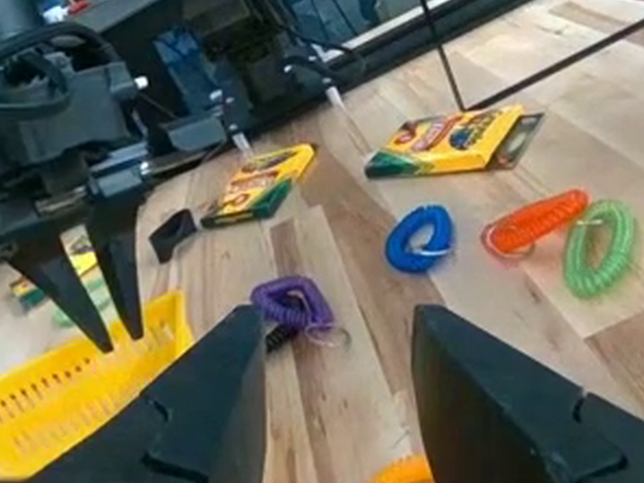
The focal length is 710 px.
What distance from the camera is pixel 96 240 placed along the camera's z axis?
0.35 meters

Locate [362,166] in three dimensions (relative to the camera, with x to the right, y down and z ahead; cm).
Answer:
(3.2, -6.0, 56.3)

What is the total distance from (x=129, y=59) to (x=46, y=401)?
0.81m

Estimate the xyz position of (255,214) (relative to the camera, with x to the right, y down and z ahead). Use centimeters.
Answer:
(-5.4, -2.2, 56.5)

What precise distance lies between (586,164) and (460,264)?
0.10 m

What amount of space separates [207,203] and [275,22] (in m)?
0.21

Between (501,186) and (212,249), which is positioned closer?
(501,186)

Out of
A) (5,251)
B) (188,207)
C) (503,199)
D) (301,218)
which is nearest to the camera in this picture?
(5,251)

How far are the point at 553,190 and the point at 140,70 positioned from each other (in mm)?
841

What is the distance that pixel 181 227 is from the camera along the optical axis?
0.61m

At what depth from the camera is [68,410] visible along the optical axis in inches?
15.85

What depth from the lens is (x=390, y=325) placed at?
1.246 feet

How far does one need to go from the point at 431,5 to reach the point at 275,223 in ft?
1.31

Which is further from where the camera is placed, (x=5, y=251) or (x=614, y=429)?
(x=5, y=251)

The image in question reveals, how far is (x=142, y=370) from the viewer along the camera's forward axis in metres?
0.40

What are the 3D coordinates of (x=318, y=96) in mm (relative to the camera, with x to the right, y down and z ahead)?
(-4, -151, 727)

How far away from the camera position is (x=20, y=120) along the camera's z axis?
0.966 ft

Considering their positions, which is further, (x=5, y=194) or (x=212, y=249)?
(x=212, y=249)

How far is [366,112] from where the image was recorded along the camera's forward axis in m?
0.66

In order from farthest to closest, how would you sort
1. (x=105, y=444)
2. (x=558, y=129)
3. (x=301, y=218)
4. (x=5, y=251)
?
(x=301, y=218)
(x=558, y=129)
(x=5, y=251)
(x=105, y=444)

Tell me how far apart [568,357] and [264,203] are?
1.007ft

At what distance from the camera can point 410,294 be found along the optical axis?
0.40 meters

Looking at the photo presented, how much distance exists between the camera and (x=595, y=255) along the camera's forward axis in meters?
0.35
